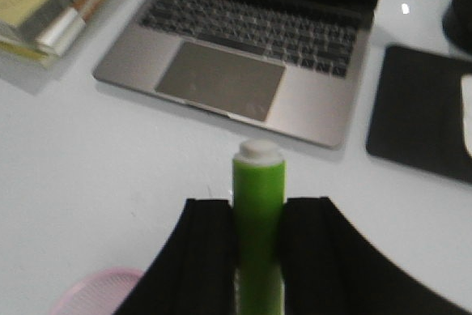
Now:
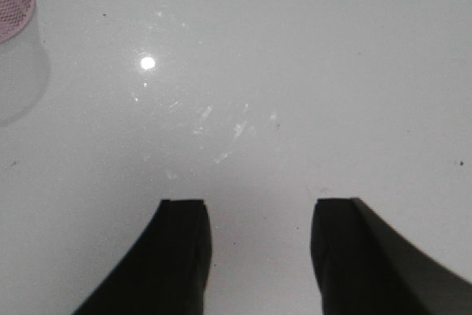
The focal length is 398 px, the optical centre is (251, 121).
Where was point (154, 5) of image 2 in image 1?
out of view
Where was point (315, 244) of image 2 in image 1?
on the gripper
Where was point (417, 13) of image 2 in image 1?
out of view
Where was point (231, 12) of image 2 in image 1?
out of view
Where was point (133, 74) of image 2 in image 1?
out of view
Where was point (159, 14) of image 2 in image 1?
out of view
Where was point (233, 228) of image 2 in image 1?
out of view
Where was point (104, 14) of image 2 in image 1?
out of view
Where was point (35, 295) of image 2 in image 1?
out of view
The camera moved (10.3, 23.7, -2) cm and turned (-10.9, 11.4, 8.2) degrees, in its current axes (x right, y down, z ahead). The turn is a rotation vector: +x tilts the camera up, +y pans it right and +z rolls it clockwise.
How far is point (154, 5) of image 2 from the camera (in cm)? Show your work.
In image 1: out of view, so can't triangulate
Depth ≈ 36.4 cm
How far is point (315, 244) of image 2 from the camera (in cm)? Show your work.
In image 1: it moves with the camera, so can't triangulate
Depth ≈ 10.4 cm
